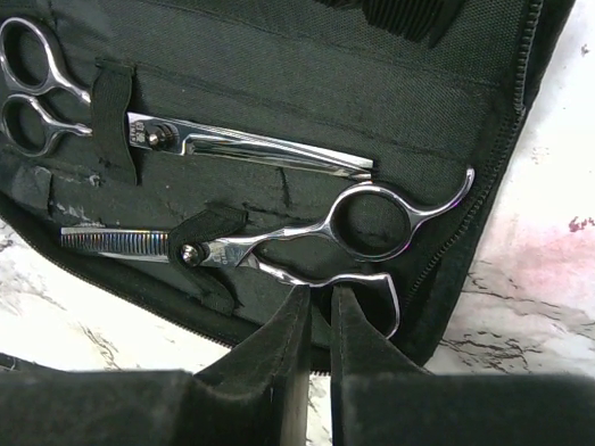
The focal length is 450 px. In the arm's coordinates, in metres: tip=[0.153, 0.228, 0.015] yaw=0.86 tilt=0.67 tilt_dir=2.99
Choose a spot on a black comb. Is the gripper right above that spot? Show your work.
Black comb: at (411, 0)
Going straight down, the gripper lands at: (328, 291)
Gap right in the picture ≈ 0.028 m
Gap up in the picture ≈ 0.086 m
Picture right, in the arm's axes = (cos(yaw), sin(yaw)) = (cos(0.86), sin(0.86)) = (0.652, 0.758)
Picture up, in the arm's axes = (-sin(yaw), cos(yaw)) = (-0.758, 0.652)
Move = gap right × picture right + gap up × picture up = 0.028 × (0.652, 0.758) + 0.086 × (-0.758, 0.652) = (-0.047, 0.077) m
New position = tip + move = (0.153, 0.228) + (-0.047, 0.077) = (0.106, 0.305) m
Distance to move = √((-0.047)² + 0.077²) = 0.090 m
Lined up (within 0.02 m)? 0.090 ≥ 0.02, so no
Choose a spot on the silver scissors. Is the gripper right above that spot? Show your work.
Silver scissors: at (150, 132)
Going straight down, the gripper lands at: (328, 291)
Gap right in the picture ≈ -0.060 m
Gap up in the picture ≈ 0.053 m
Picture right, in the arm's axes = (cos(yaw), sin(yaw)) = (cos(0.86), sin(0.86)) = (0.652, 0.758)
Picture up, in the arm's axes = (-sin(yaw), cos(yaw)) = (-0.758, 0.652)
Move = gap right × picture right + gap up × picture up = -0.060 × (0.652, 0.758) + 0.053 × (-0.758, 0.652) = (-0.079, -0.011) m
New position = tip + move = (0.153, 0.228) + (-0.079, -0.011) = (0.074, 0.217) m
Distance to move = √((-0.079)² + (-0.011)²) = 0.080 m
Lined up (within 0.02 m)? 0.080 ≥ 0.02, so no
